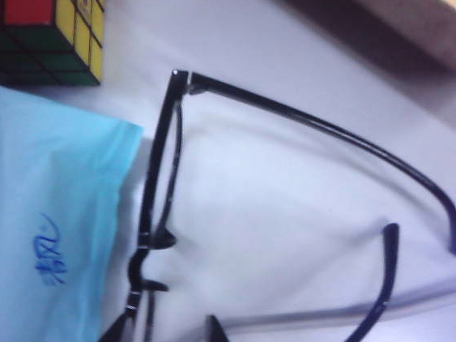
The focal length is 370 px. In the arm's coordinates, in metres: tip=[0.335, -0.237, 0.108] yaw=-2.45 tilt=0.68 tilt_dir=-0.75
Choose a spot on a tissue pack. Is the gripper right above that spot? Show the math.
Tissue pack: pixel (27, 237)
Spot straight below the gripper: (199, 283)
Error right in the image ≈ -0.059 m
Error up in the image ≈ 0.019 m
Image right, in the arm's axes = (cos(yaw), sin(yaw)) = (cos(-2.45), sin(-2.45)) = (-0.770, -0.638)
Image up, in the arm's axes = (-sin(yaw), cos(yaw)) = (0.638, -0.770)
Move = error right × image right + error up × image up = -0.059 × (-0.770, -0.638) + 0.019 × (0.638, -0.770) = (0.058, 0.023) m
Target = tip + move = (0.335, -0.237) + (0.058, 0.023) = (0.393, -0.214) m
Distance to move = √(0.058² + 0.023²) = 0.062 m
Lined up (within 0.02 m)? 0.062 ≥ 0.02, so no
